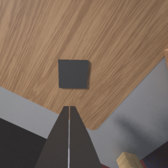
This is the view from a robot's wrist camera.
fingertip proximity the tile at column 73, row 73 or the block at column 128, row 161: The tile
